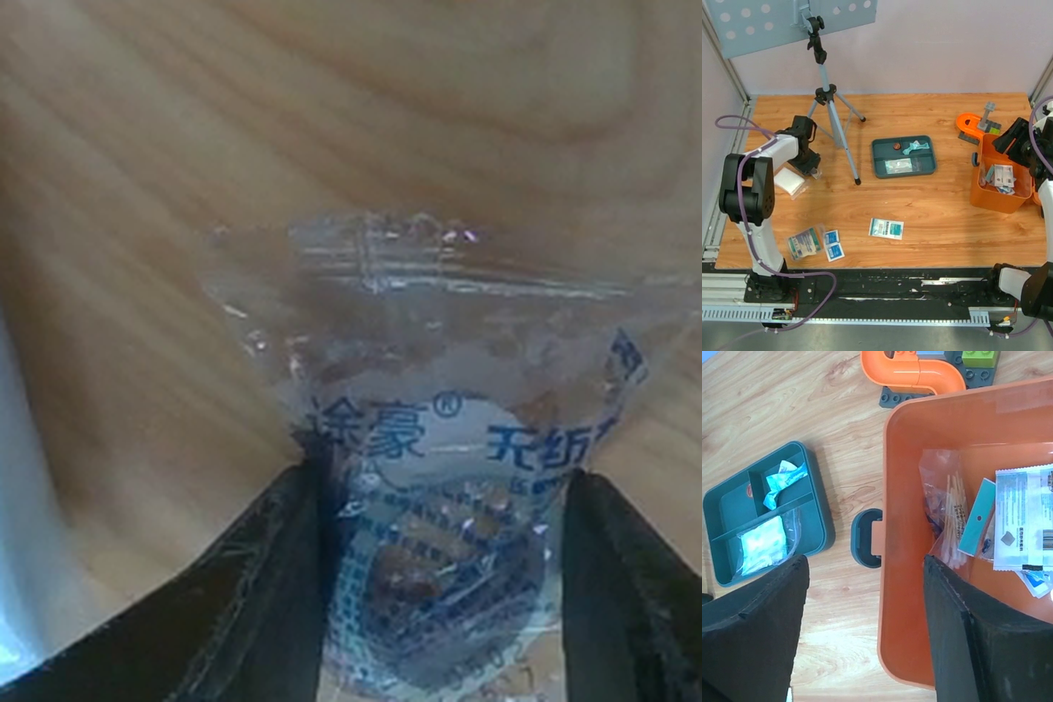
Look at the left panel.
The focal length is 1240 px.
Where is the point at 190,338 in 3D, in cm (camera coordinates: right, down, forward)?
(-1.8, -0.1, 14.2)

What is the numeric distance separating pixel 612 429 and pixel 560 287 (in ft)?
0.07

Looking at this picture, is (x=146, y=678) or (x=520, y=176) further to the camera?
(x=520, y=176)

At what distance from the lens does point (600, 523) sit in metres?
0.12

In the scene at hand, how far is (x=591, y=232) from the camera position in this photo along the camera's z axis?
0.458 ft

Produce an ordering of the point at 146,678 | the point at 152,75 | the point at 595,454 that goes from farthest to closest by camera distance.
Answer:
the point at 595,454 > the point at 152,75 > the point at 146,678

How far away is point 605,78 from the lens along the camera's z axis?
0.13m

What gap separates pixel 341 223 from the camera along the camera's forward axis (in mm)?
137

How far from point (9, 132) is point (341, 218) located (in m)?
0.04

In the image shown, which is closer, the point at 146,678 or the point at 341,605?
the point at 146,678

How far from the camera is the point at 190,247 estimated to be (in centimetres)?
13.7

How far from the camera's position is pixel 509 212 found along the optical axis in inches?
5.42

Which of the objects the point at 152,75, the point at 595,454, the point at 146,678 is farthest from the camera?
the point at 595,454

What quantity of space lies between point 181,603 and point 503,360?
5.4 centimetres

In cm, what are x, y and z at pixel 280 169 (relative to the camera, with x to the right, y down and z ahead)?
(-0.7, -1.9, 13.3)

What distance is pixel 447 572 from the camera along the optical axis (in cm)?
14.4

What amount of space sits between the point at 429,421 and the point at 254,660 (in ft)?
0.18

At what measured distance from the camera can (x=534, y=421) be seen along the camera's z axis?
0.14 metres

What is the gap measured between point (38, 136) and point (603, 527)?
0.07 meters

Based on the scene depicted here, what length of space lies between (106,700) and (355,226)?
68 millimetres

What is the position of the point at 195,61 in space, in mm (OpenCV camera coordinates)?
(-15, -29, 127)

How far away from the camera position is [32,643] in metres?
0.14
